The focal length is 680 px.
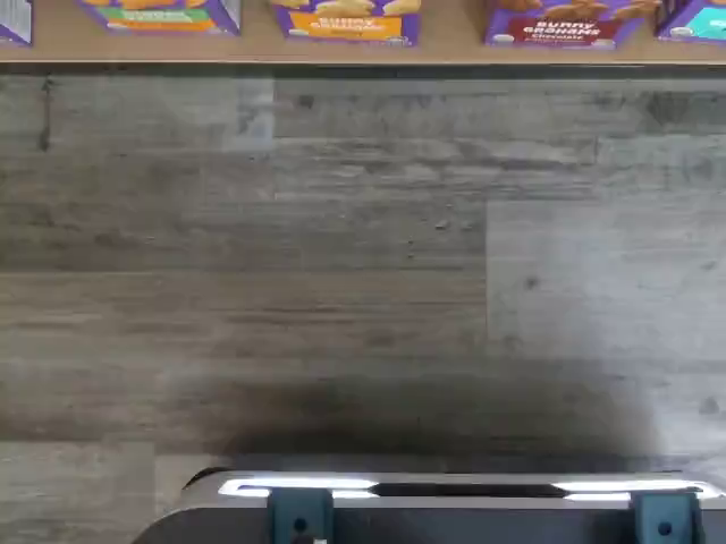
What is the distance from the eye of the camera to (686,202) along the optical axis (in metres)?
0.784

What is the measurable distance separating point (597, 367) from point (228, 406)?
42.8cm

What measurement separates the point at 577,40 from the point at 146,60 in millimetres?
445

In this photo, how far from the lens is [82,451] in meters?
0.802

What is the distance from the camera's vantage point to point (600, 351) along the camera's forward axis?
0.788m

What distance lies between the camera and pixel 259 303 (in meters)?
0.794

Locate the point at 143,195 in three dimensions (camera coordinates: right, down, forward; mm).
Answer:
(-266, -103, 796)

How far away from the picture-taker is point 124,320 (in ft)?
2.618

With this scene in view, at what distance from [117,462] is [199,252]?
0.263m

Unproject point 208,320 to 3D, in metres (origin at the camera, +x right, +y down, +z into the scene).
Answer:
(-0.192, 0.041, 0.796)

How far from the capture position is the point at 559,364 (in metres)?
0.788

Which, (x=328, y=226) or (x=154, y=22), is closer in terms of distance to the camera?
(x=154, y=22)

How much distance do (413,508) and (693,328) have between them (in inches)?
18.88

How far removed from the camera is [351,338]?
792 mm

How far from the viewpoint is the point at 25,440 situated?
80.3 centimetres

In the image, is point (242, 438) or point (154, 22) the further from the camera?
point (242, 438)
